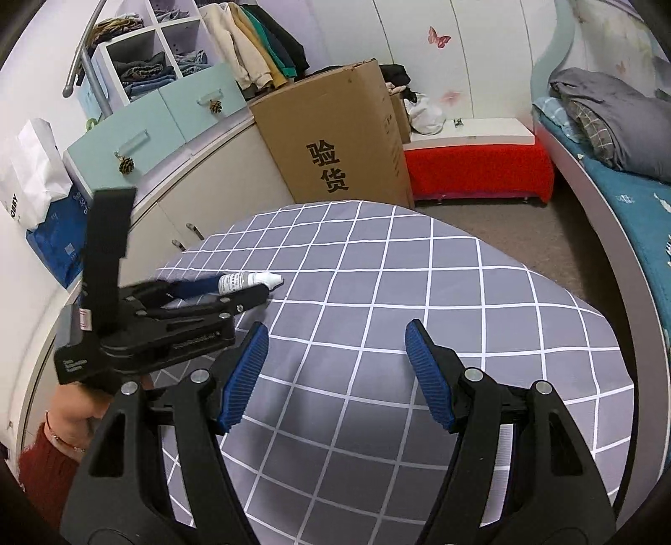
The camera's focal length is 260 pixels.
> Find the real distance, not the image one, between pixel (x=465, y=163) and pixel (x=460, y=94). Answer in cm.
46 cm
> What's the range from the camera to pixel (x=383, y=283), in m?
0.19 m
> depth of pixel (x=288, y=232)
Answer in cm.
29 cm
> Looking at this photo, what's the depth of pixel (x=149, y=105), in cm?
55 cm
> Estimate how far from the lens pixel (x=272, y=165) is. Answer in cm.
101 cm
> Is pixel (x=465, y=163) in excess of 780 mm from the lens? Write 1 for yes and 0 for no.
1
